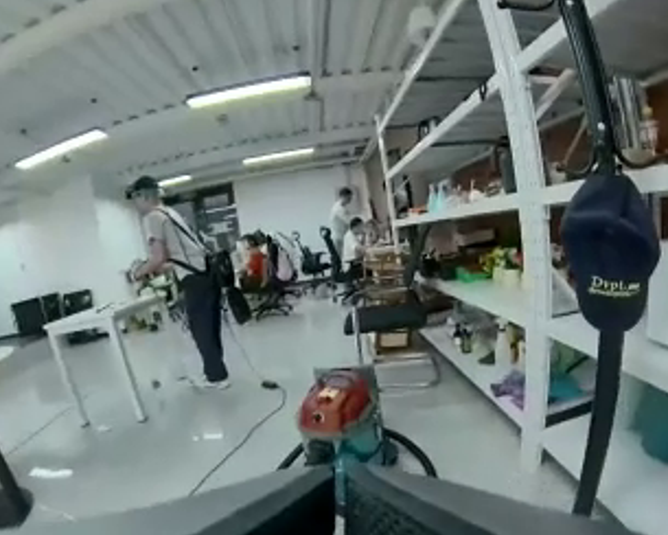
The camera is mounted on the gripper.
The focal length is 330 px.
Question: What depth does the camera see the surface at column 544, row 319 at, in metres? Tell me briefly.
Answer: Roughly 1.03 meters.

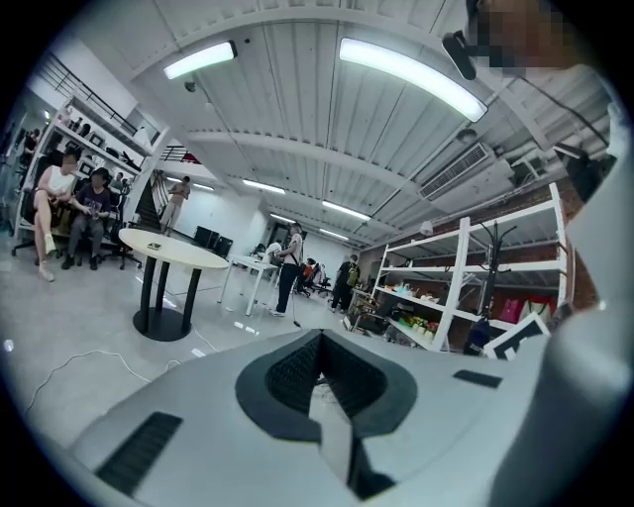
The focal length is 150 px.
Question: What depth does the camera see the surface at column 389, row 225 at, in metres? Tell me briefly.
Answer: Roughly 4.45 meters.

